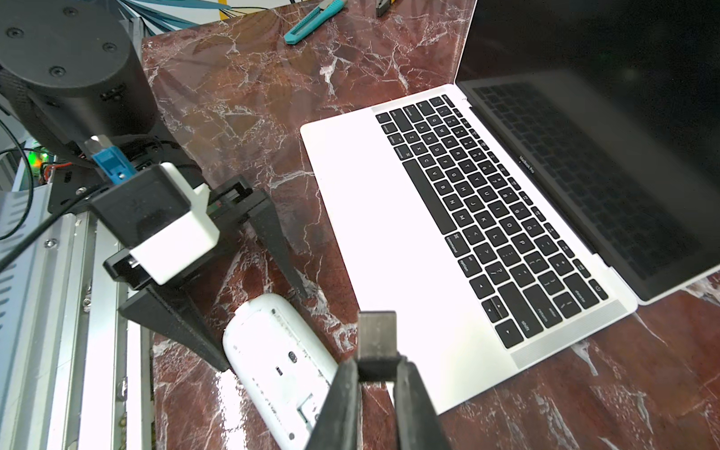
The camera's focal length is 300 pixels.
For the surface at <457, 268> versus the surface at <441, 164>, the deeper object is the surface at <441, 164>.
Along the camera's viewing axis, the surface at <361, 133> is 35.3 centimetres out.
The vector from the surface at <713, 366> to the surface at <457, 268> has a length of 19.7 centimetres.
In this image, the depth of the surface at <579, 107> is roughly 23.6 centimetres.
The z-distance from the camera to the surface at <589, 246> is 26.3 centimetres.
